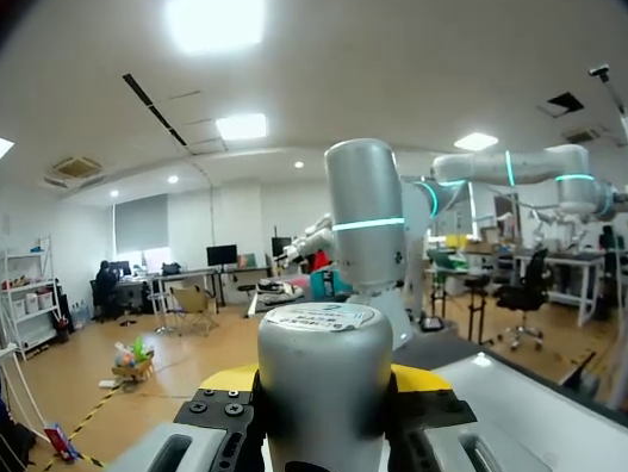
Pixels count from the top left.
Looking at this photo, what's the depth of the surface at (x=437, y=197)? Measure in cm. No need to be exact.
Depth: 57 cm.

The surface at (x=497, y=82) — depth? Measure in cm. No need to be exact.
About 174 cm.

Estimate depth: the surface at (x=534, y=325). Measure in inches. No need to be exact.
It's 72 in away.

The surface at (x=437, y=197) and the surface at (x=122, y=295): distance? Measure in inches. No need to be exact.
About 212 in apart.

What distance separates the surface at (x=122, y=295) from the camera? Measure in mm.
I'd estimate 3834 mm.

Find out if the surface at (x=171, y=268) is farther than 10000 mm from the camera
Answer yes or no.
No

